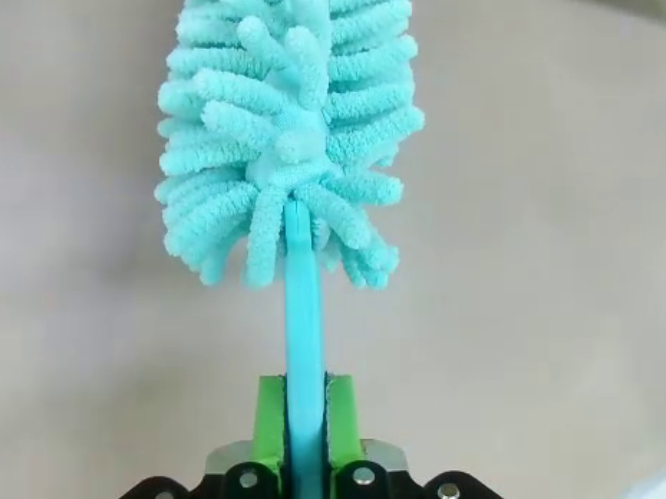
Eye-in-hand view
depth of the spot at pixel (10, 101) (millimeters): 226
camera range to the spot at pixel (653, 197) (millimeters): 399
distance camera to the spot at pixel (320, 22) (millimeters): 119
camera range to the spot at pixel (425, 248) (millimeters): 308
distance camera to the spot at pixel (149, 323) (millimeters): 248
